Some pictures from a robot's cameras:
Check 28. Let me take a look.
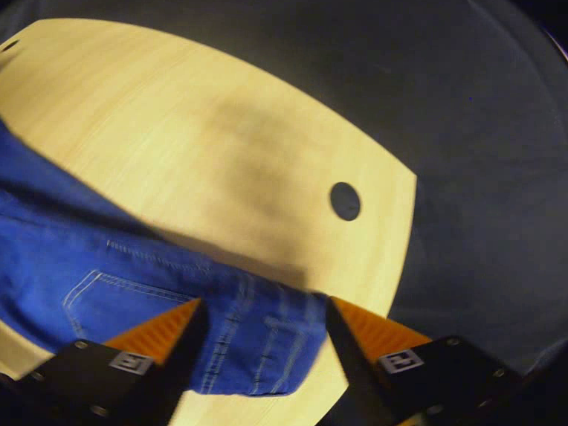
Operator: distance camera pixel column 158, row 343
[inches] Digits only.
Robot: 3.0
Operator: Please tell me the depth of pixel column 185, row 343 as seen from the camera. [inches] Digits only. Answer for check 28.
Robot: 3.5
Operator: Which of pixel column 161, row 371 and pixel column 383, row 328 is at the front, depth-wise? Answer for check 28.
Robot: pixel column 161, row 371
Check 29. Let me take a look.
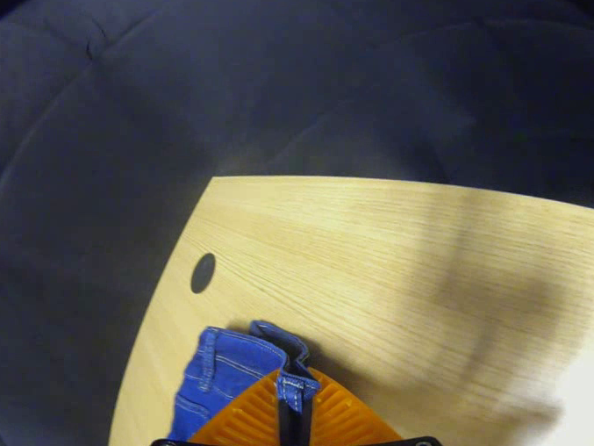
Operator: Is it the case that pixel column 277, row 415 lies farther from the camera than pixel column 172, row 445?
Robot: Yep.
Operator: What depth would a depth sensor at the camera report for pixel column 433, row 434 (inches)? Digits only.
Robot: 3.1
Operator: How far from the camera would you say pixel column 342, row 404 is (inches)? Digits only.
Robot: 3.4
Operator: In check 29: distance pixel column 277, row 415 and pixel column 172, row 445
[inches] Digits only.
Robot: 1.9
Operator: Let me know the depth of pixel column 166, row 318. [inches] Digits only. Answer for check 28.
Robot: 4.1
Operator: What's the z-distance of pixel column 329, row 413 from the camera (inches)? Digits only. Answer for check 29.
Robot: 3.2
